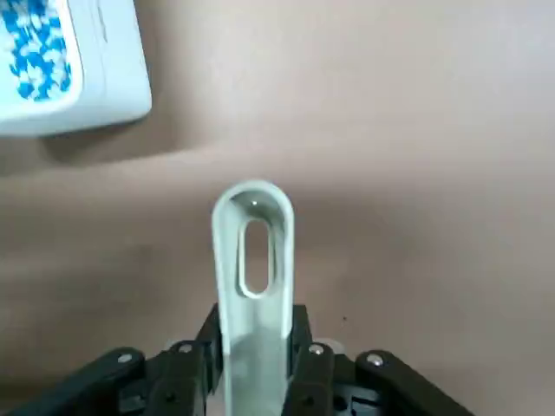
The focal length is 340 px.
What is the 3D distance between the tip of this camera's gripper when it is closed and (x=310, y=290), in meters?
0.211

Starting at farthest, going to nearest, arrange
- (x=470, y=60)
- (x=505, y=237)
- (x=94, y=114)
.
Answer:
(x=505, y=237) > (x=470, y=60) > (x=94, y=114)

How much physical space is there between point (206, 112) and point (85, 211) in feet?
0.562

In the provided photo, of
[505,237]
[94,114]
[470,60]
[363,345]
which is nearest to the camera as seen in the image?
[94,114]

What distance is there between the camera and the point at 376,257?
0.348 metres

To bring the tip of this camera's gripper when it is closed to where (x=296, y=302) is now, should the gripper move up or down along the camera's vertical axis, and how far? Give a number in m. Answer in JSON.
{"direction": "down", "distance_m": 0.047}

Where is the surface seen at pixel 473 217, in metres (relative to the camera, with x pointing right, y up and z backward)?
(0.193, -0.005, -0.333)

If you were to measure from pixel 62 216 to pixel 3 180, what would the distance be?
72 millimetres

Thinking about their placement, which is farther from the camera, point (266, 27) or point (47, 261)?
point (47, 261)

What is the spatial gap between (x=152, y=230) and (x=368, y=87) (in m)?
0.264

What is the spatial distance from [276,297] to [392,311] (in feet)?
0.863

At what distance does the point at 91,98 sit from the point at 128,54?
0.080 m

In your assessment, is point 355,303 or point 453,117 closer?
point 453,117

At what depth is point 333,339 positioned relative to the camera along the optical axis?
369 millimetres

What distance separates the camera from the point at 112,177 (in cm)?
35.2

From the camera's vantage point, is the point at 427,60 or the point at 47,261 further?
the point at 47,261

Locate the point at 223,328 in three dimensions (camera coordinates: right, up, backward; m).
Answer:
(-0.022, -0.045, -0.130)

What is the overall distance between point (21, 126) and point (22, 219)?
0.505 ft

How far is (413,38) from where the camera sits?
0.307 meters

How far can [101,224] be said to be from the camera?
0.363 meters

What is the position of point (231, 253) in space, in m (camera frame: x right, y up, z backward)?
(-0.019, -0.016, -0.133)

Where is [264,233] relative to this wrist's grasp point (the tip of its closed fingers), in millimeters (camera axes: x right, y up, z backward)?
(-7, 29, -195)

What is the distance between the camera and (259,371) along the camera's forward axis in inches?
5.41

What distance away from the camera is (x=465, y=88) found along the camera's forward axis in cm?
31.1

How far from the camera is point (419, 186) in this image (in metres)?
0.331

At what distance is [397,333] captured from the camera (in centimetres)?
36.2

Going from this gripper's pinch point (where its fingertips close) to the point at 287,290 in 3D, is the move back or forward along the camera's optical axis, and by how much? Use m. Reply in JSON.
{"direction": "back", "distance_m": 0.030}
